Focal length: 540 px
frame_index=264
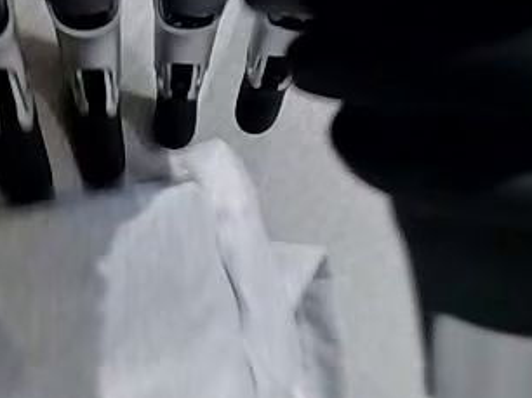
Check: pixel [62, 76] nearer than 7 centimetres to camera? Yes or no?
no
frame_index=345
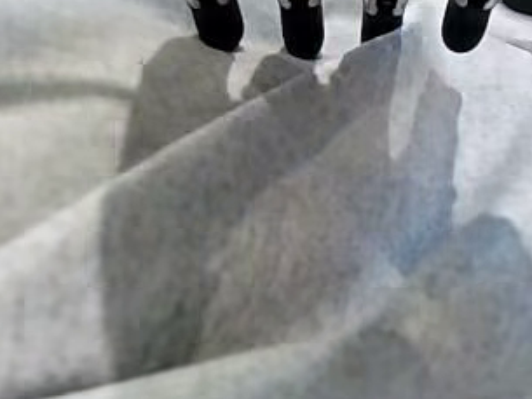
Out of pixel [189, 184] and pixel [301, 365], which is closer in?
The nearer one is pixel [301, 365].
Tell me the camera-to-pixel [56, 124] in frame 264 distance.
Its depth is about 15.0 centimetres.
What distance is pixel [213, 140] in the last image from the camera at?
13.6 centimetres from the camera.
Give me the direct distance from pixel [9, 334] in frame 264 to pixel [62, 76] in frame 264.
roughly 7.4 centimetres
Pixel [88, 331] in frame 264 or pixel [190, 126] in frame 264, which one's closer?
Looks like pixel [88, 331] in frame 264.
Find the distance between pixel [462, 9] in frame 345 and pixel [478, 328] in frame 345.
8.4 centimetres
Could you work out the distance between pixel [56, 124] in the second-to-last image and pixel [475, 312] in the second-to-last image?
That's roughly 11.9 centimetres.
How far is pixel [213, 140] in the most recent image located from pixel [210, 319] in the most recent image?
4.2 centimetres
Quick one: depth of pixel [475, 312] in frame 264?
7.8 centimetres, roughly.
